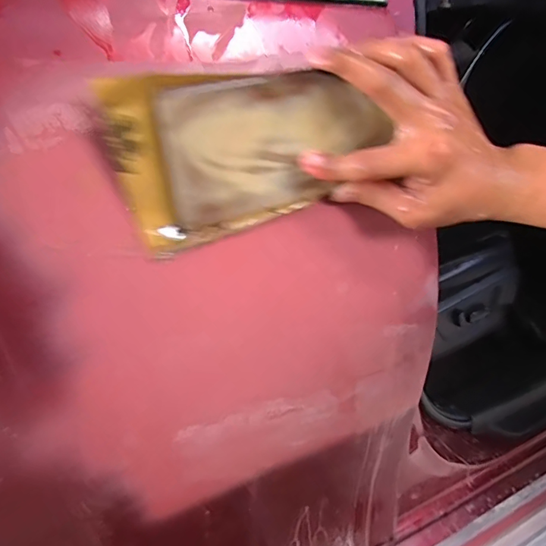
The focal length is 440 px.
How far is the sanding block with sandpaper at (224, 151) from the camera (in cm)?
29.5
